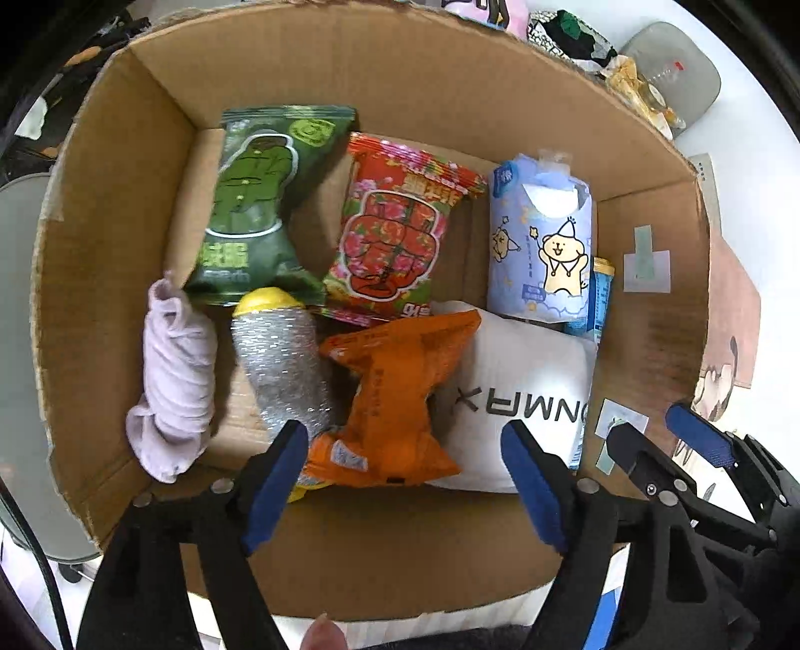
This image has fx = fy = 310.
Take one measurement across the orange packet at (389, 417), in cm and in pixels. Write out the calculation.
Physical span ≈ 8.0 cm
Endpoints: (381, 485), (402, 319)
Apparent span = √((402 - 381)² + (485 - 319)²) = 167 px
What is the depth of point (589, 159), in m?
0.147
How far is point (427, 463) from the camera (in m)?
0.138
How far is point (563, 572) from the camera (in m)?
0.044
